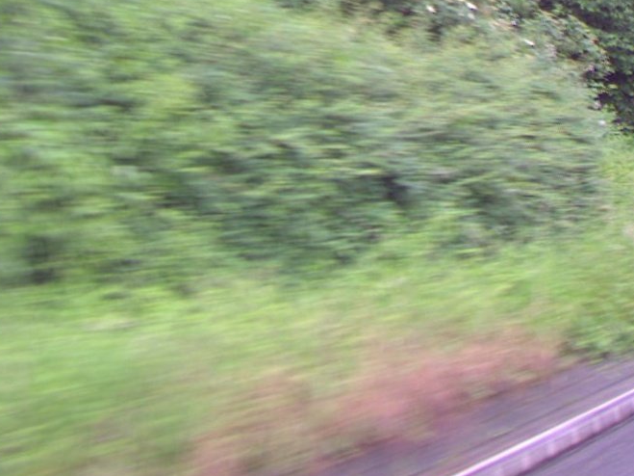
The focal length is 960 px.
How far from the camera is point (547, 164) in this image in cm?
764

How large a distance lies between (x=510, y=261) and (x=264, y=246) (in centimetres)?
183

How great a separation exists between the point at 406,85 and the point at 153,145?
236 centimetres

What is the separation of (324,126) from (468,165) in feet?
4.28

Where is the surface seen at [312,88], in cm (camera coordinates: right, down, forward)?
(-4, -98, 646)

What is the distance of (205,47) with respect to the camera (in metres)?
6.34

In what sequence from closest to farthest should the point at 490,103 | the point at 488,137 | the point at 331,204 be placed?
the point at 331,204 → the point at 490,103 → the point at 488,137

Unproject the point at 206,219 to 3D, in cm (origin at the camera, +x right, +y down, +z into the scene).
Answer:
(-59, -9, 509)

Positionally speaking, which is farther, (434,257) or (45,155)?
(434,257)

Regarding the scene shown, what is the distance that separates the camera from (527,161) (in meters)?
7.80

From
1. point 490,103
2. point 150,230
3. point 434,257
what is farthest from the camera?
point 490,103

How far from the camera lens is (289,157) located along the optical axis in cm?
605

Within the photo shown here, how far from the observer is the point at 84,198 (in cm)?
503

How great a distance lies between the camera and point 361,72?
700 cm

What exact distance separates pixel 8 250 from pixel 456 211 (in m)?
2.87

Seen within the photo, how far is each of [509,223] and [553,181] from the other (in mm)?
836

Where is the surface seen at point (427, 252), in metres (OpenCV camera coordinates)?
(0.68, 0.08, 6.13)

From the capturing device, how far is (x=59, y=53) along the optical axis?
5.47 meters

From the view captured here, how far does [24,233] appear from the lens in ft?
15.7

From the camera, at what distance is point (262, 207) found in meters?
5.85

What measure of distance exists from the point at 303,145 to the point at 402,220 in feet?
3.26

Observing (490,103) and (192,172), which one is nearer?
(192,172)

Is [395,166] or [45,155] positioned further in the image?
[395,166]
